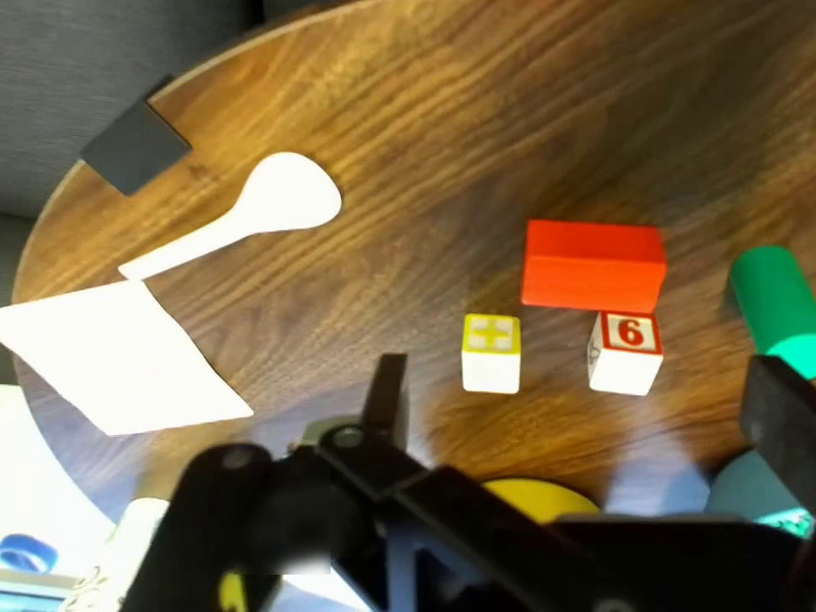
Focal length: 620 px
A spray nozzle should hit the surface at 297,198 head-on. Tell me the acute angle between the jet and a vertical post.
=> Roughly 1 deg.
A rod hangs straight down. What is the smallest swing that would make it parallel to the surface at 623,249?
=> Roughly 1 deg.
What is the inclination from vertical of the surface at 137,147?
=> Roughly 90 deg.
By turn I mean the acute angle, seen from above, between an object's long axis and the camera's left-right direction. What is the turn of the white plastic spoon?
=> Roughly 37 deg.
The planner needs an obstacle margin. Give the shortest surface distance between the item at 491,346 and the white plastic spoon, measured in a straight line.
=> Roughly 9 cm.
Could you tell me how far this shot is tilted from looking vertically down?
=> Roughly 45 deg.
